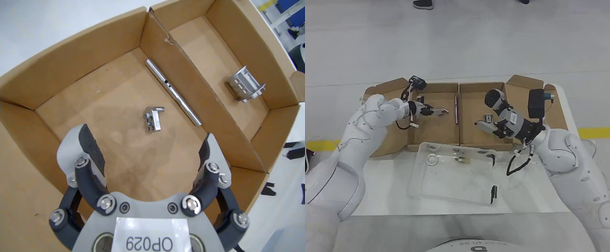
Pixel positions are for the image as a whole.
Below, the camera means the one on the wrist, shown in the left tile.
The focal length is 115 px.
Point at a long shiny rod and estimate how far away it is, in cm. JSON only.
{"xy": [173, 91], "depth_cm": 20.3}
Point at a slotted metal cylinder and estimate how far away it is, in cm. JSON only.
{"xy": [245, 85], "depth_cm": 21.8}
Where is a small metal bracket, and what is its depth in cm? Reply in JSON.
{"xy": [154, 118], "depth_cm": 17.3}
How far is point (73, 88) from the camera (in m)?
0.171
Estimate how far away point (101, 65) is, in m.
0.184
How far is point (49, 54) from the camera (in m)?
0.111
